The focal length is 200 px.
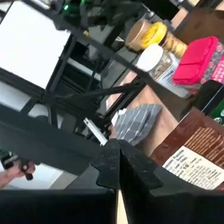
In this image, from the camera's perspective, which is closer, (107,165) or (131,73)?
(107,165)

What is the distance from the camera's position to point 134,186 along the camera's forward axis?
7.2 cm

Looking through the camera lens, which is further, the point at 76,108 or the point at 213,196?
the point at 76,108

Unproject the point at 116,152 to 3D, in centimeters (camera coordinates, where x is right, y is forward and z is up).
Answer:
(0.2, 8.7, -1.7)

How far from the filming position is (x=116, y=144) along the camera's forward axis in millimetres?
98

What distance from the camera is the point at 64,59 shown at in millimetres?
3169

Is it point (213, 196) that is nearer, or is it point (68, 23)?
point (213, 196)

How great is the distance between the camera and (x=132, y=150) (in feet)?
0.30

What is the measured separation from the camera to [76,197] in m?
0.03

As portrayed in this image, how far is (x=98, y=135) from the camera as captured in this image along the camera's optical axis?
787mm

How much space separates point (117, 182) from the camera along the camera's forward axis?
62 millimetres

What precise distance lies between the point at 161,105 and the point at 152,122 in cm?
5.9

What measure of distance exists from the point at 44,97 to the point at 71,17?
0.36m

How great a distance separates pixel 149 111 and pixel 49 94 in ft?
1.29

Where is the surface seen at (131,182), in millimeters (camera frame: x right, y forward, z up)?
(7, 75, -26)

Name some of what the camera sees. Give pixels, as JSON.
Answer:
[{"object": "brown packet", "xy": [207, 168]}, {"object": "frame bar", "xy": [8, 133]}]

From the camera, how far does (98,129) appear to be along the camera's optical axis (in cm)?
79.6

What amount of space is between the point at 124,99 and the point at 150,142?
255 mm
